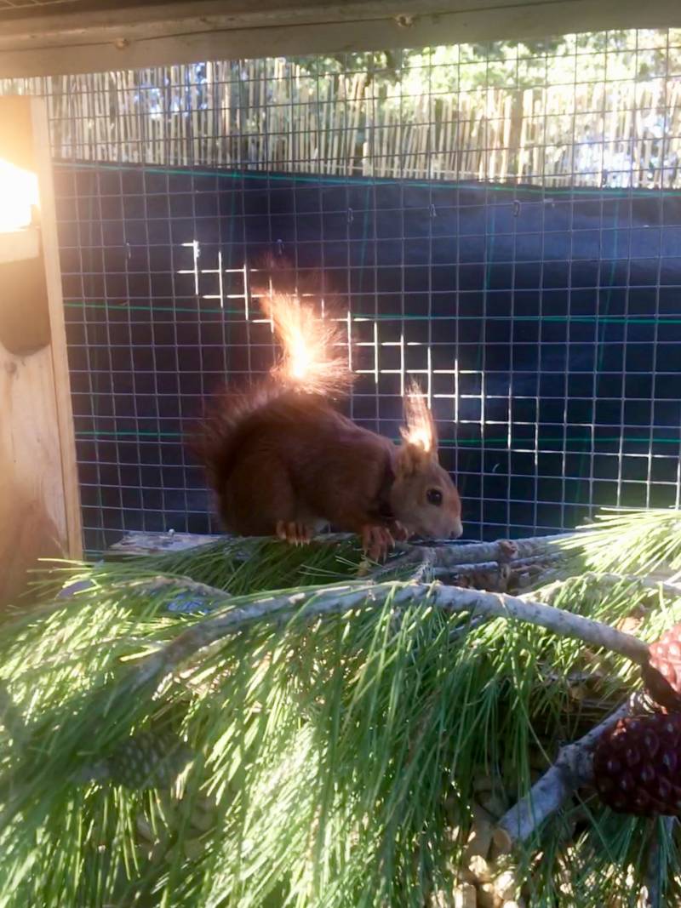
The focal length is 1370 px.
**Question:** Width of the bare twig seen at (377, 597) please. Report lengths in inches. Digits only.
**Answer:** 0.5

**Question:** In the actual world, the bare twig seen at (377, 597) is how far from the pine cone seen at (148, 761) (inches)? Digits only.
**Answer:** 6.6

